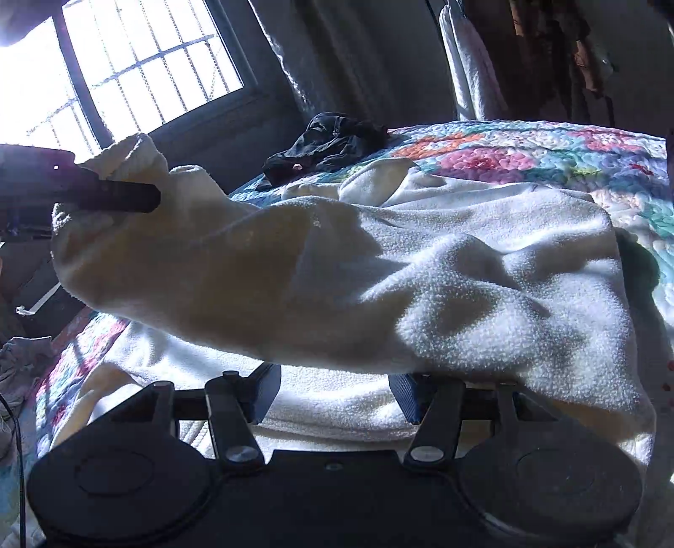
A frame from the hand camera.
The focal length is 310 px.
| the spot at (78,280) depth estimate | 132 mm |
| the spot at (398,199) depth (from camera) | 322 mm |
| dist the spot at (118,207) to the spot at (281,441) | 167 mm |
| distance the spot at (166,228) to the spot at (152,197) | 22 mm |
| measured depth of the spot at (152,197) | 157 mm |
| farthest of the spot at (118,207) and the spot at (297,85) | The spot at (297,85) |
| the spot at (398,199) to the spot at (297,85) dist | 1035 mm |
